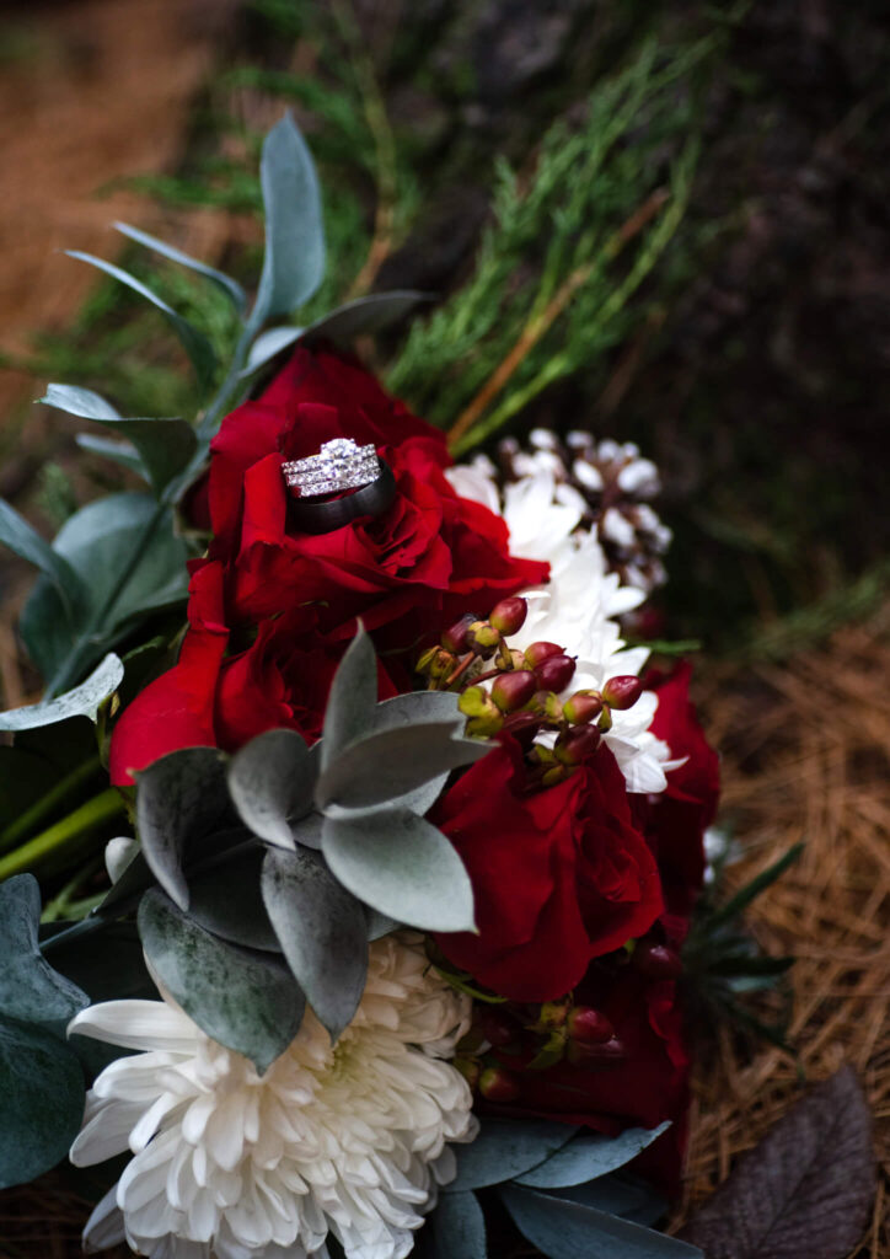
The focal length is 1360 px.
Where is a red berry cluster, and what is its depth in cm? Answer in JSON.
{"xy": [523, 691], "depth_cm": 24.9}
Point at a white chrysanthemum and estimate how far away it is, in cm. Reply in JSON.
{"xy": [577, 604], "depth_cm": 29.5}
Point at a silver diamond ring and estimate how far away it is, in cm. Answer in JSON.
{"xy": [332, 469], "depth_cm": 26.5}
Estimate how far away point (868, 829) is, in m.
0.413
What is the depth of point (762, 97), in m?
0.436
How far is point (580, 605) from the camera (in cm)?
29.4
